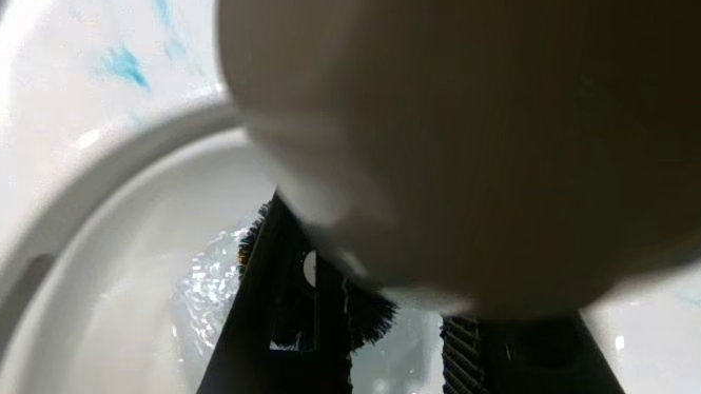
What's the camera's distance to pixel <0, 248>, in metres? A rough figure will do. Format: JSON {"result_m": 0.29}
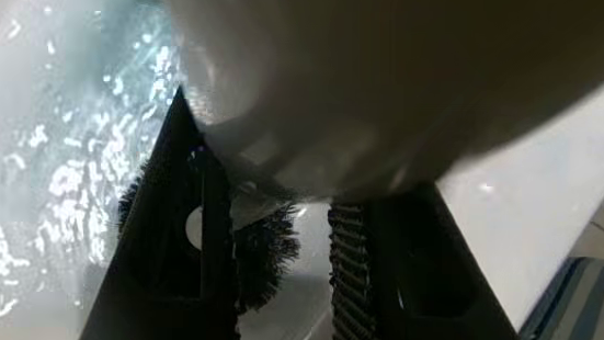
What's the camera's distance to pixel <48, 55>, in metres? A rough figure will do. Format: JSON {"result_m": 0.40}
